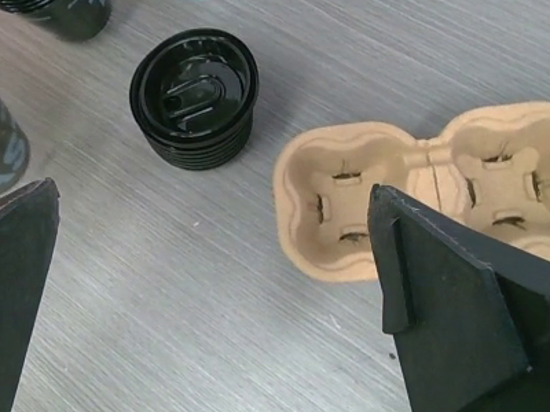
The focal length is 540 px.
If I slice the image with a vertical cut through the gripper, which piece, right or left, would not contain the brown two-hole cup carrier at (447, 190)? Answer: left
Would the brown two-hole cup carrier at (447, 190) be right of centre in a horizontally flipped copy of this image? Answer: no
